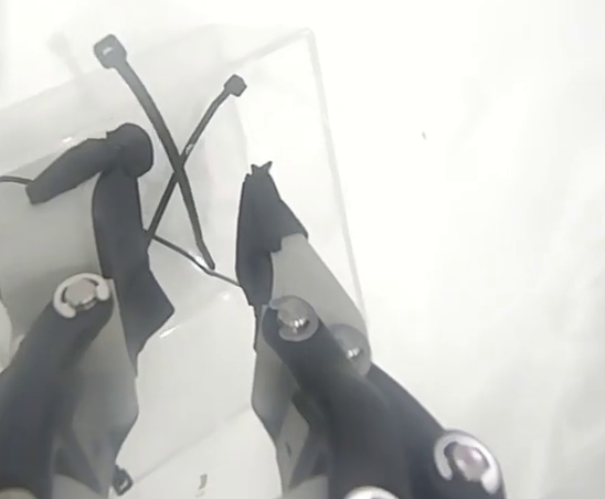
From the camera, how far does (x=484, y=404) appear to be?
329 millimetres

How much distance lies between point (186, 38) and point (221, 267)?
79 mm

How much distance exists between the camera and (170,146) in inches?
5.55

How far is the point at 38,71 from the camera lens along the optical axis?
11.1 centimetres

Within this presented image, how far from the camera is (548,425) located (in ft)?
1.291

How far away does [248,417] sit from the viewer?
0.706 feet

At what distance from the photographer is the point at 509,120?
23.2 cm

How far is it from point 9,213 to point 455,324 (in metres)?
0.223

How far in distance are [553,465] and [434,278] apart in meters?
0.253

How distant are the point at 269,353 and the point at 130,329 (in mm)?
29

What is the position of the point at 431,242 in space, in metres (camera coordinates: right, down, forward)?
(0.053, -0.006, 0.237)

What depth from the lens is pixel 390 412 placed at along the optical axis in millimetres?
86

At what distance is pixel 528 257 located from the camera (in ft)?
0.947

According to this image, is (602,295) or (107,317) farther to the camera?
(602,295)

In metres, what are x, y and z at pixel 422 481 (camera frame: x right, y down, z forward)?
(0.015, 0.032, 0.079)

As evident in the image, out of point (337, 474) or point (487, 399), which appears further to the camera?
point (487, 399)

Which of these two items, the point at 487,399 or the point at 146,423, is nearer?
the point at 146,423
